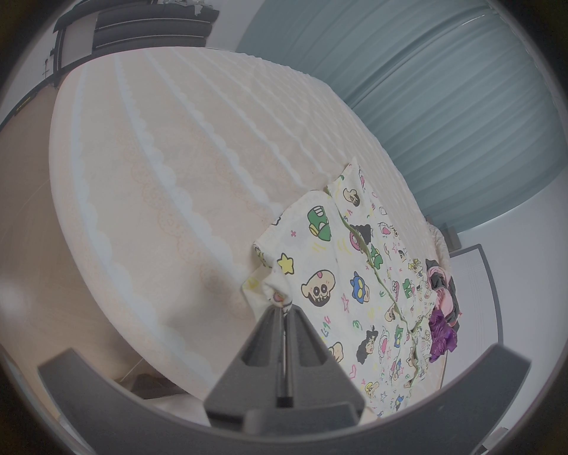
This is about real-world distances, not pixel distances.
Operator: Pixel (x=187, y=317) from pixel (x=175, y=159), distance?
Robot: Taking depth into account, pixel (x=187, y=317) and pixel (x=175, y=159) are 14.3 cm apart.
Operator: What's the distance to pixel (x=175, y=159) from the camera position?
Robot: Looking through the camera, pixel (x=175, y=159) is about 12.7 cm away.
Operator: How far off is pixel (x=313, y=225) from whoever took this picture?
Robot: From where the picture was taken, pixel (x=313, y=225) is about 19.1 cm away.
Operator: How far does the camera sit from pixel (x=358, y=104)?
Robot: Pixel (x=358, y=104) sits 104.8 cm from the camera.
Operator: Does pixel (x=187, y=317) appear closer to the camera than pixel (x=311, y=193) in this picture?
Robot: yes
